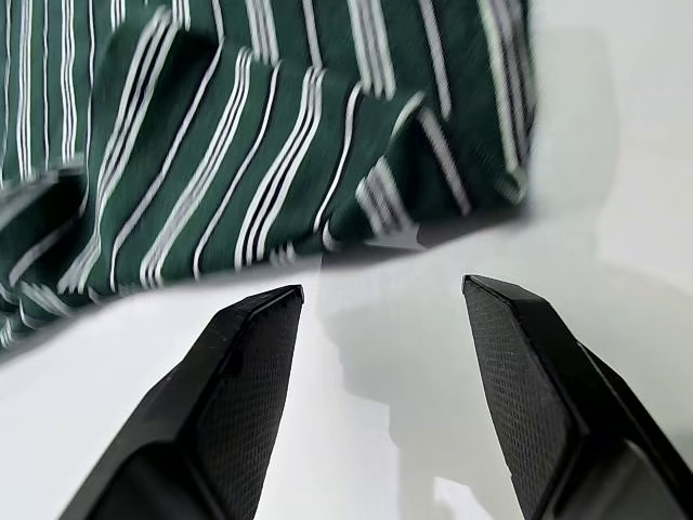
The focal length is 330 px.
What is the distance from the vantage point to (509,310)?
0.231 ft

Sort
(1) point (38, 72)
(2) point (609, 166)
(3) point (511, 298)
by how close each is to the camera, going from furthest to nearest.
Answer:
(1) point (38, 72)
(2) point (609, 166)
(3) point (511, 298)

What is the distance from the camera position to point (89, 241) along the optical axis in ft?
0.626

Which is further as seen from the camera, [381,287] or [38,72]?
[38,72]

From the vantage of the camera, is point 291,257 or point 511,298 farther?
point 291,257

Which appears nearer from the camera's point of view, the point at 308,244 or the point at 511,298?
the point at 511,298

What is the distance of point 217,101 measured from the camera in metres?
0.154

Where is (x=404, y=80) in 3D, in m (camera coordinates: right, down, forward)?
(0.018, -0.074, 0.124)

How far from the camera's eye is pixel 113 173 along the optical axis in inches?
6.68

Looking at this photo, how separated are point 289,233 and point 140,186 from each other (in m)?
0.093

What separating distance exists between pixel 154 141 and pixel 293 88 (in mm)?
78

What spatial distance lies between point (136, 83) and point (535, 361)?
20.0 centimetres

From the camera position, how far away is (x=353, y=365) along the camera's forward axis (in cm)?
13.7

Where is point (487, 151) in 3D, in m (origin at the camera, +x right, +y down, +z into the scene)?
(0.046, -0.045, 0.116)

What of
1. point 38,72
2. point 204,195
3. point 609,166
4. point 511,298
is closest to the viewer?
point 511,298

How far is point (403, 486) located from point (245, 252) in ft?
0.369

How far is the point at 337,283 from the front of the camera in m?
0.148

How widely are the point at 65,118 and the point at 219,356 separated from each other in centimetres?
24.1

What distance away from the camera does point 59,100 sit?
0.207 m

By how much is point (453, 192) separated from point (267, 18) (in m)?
0.117

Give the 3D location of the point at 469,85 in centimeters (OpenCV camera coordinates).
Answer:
(4.0, -6.8, 11.7)

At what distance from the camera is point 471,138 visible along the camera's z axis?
117mm

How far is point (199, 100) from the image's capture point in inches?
6.19
